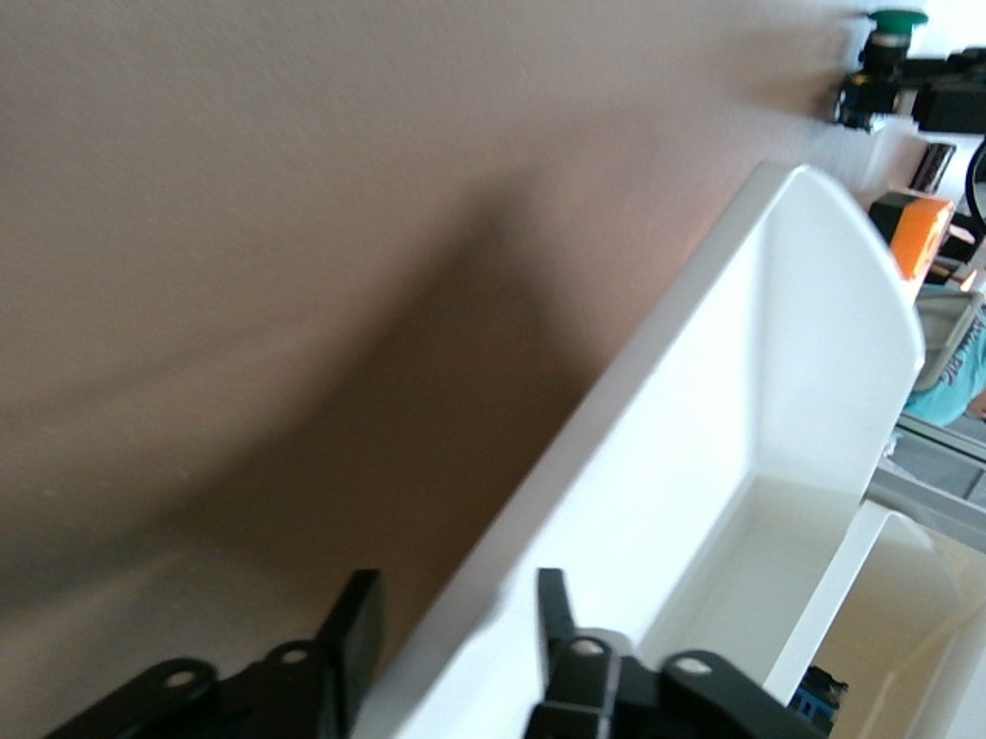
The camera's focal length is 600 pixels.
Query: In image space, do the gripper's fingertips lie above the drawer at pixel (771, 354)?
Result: no
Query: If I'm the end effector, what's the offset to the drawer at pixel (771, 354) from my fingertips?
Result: right: 0.134 metres, up: 0.062 metres, forward: 0.112 metres
